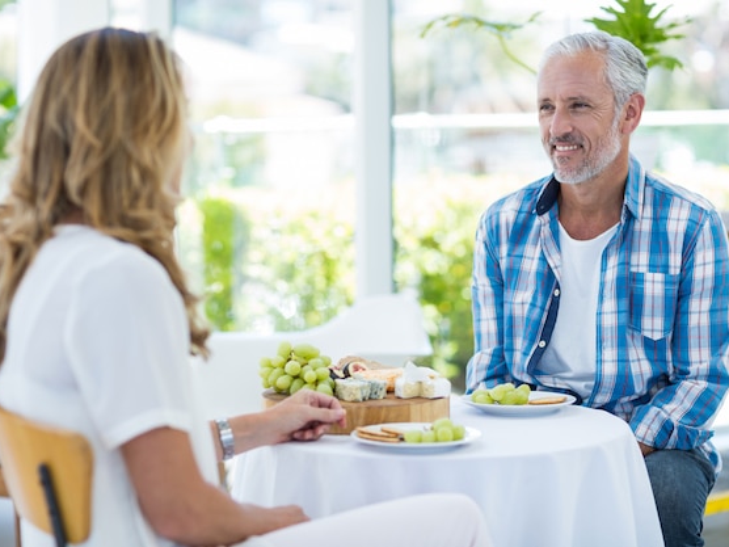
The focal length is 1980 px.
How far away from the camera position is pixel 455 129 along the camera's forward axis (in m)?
9.54

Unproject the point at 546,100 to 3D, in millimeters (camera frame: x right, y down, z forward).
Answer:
(477, -455, 5206)

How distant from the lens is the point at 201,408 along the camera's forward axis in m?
3.14

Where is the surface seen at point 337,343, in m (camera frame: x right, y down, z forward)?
(-0.11, 0.28, 7.95)

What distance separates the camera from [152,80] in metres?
2.99

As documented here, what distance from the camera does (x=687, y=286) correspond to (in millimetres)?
4911

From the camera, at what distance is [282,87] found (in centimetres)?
986

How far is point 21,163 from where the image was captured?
9.93ft

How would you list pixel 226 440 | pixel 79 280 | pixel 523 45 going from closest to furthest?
pixel 79 280
pixel 226 440
pixel 523 45

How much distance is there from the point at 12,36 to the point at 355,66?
2.74m

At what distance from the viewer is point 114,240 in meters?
2.93

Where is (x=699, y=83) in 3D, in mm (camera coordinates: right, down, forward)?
(1594, -905, 9426)

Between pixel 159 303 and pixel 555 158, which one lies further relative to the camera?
pixel 555 158

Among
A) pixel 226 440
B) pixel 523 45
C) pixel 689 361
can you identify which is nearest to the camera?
pixel 226 440

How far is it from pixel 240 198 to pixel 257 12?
94 cm

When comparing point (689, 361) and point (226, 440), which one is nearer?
point (226, 440)

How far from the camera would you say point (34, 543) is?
3191 mm

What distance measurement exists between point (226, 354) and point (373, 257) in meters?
0.94

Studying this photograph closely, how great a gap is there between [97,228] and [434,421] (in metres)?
1.25

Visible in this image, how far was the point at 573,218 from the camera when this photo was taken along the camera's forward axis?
17.1 ft

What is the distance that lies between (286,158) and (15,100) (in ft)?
5.01

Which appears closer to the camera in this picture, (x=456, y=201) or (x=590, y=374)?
(x=590, y=374)

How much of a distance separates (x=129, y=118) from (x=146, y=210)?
0.14 m
